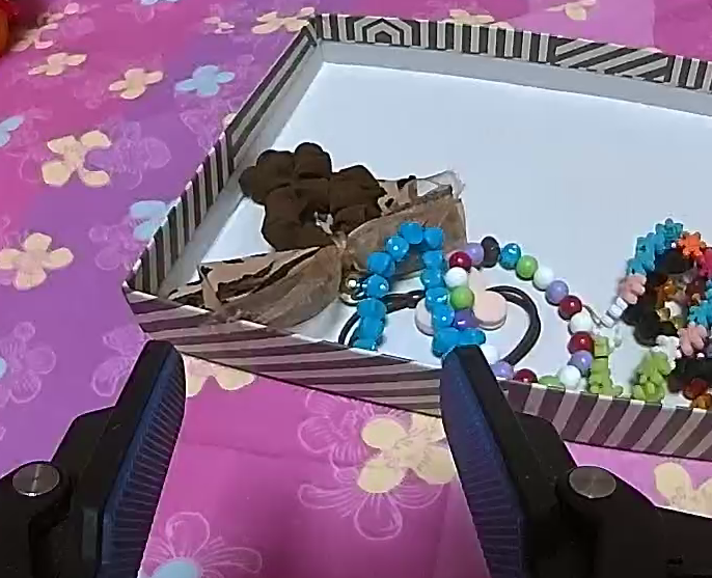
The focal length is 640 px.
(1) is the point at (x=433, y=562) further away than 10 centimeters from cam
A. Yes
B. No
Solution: A. Yes
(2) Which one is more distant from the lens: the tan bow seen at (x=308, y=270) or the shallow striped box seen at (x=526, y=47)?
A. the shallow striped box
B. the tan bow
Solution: A. the shallow striped box
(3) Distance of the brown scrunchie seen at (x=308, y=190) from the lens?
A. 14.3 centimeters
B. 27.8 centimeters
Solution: B. 27.8 centimeters
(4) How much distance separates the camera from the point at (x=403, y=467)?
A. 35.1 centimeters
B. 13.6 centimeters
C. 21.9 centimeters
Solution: C. 21.9 centimeters
